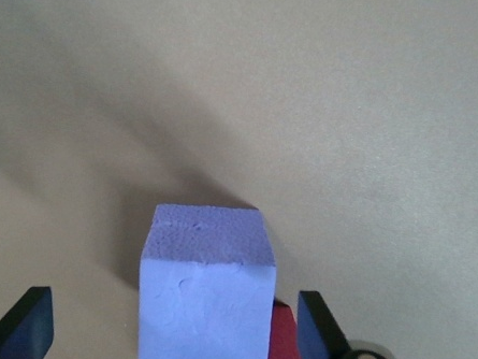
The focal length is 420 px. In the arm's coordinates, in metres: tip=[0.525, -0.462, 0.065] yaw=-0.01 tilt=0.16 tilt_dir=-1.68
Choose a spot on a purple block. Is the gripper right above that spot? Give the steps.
Purple block: pixel (204, 295)
Going straight down, the gripper lands at: (178, 293)
Error right in the image ≈ 0.011 m
Error up in the image ≈ -0.001 m
Image right, in the arm's axes = (cos(yaw), sin(yaw)) = (cos(-0.01), sin(-0.01)) = (1.000, -0.010)
Image up, in the arm's axes = (-sin(yaw), cos(yaw)) = (0.010, 1.000)
Move = error right × image right + error up × image up = 0.011 × (1.000, -0.010) + (-0.001) × (0.010, 1.000) = (0.011, -0.001) m
New position = tip + move = (0.525, -0.462) + (0.011, -0.001) = (0.536, -0.463) m
Distance to move = √(0.011² + (-0.001)²) = 0.011 m
Lined up (within 0.02 m)? 0.011 < 0.02, so yes
